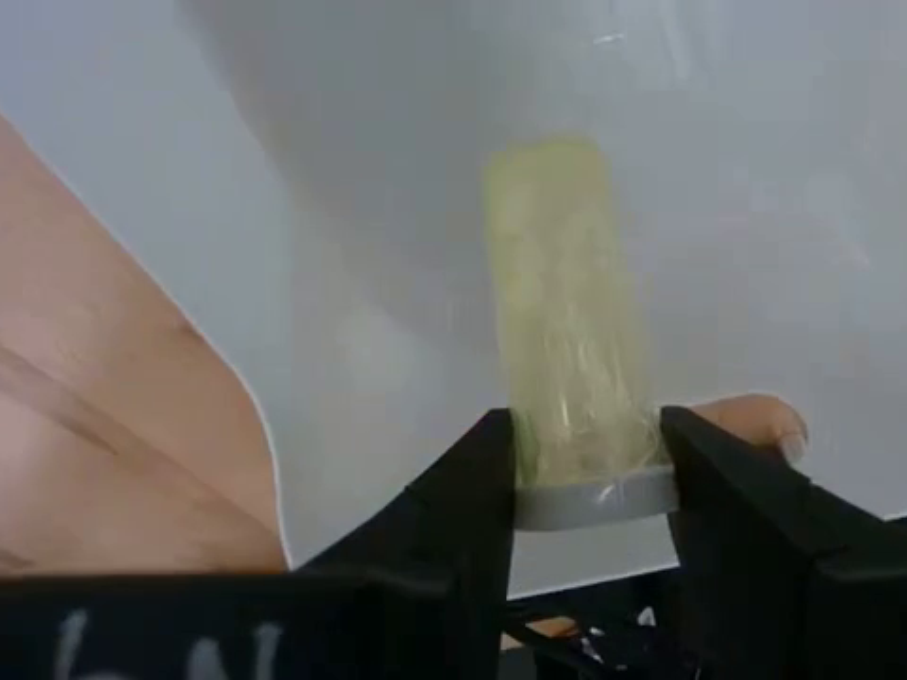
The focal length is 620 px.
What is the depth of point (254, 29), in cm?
11.4
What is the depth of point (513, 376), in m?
0.103
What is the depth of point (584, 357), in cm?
9.8
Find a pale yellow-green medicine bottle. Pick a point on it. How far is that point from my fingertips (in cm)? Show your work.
Where the fingertips would meet: at (594, 444), depth ≈ 10.9 cm
Pale yellow-green medicine bottle: at (571, 323), depth ≈ 10.0 cm
Ahead = object depth − fingertip depth = 10.0 − 10.9 = -0.9 cm
Right of the fingertips ≈ -0.4 cm
Down from the fingertips ≈ -2.1 cm
Distance = √(ahead² + right² + down²) = √((-0.9)² + (-0.4)² + (-2.1)²) = 2.3 cm
